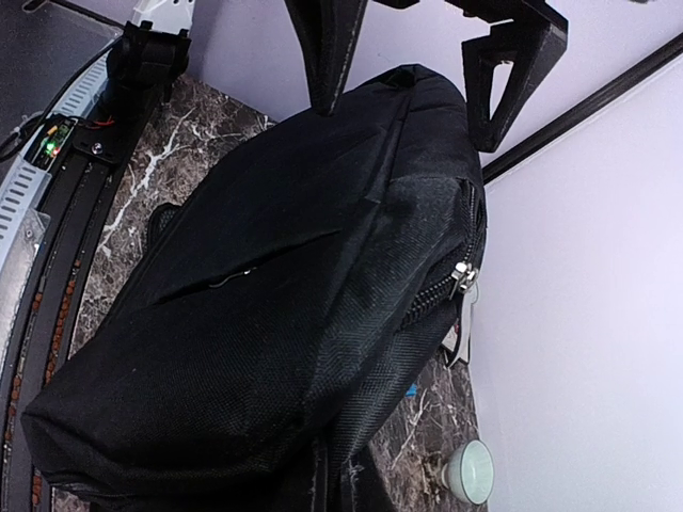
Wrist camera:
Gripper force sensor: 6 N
### What is the distance between the camera and the spot near (332, 469), in m? Leave out the unit.
0.071

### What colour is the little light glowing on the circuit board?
Green

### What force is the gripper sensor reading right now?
6 N

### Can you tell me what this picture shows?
A black backpack lies on a dark marbled surface beneath a robot's black gripper, with a curved rail and some electronics on the left and a small pale cup at the lower right.

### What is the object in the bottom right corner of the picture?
It's a small, pale green cup or bowl.

### I'd like to know the distance between the surface at (439, 56) and the spot near (332, 469). I need it in m. Leave out the unit.
0.705

